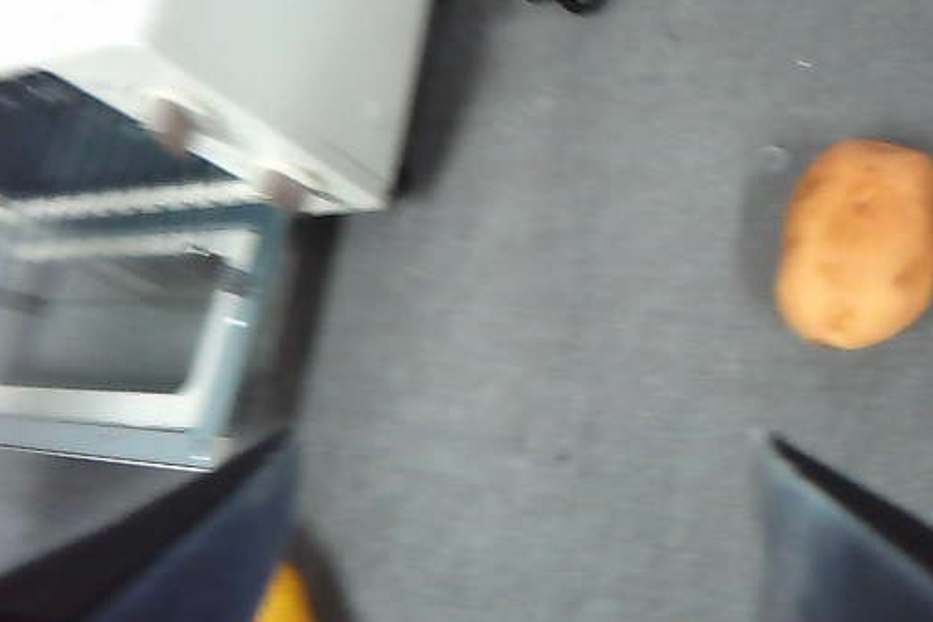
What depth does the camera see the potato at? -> About 33.3 centimeters.
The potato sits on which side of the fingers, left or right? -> For the potato, it's right.
